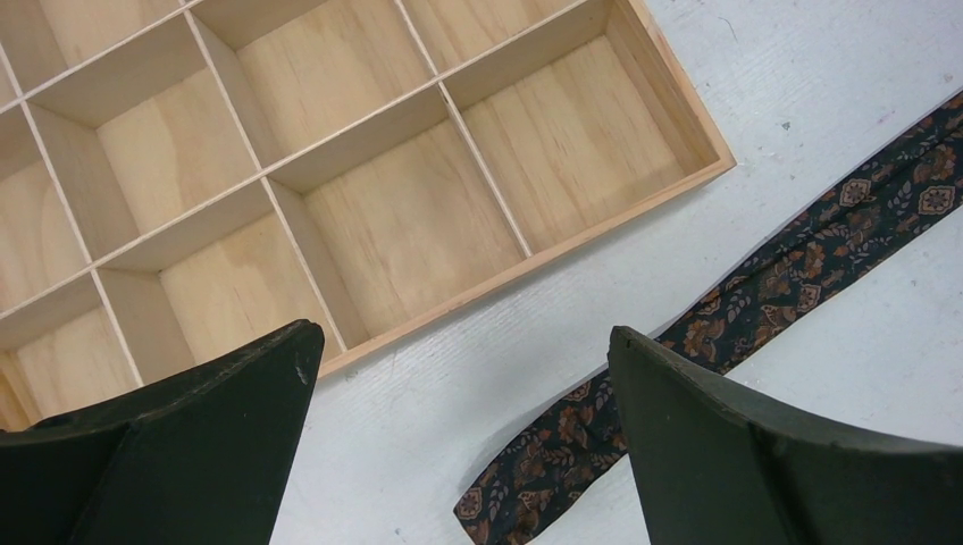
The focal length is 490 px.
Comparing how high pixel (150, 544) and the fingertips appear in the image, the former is lower.
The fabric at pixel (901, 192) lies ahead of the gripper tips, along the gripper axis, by 0.137 meters.
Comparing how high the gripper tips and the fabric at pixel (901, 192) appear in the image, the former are lower.
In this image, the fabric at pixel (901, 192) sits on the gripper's right.
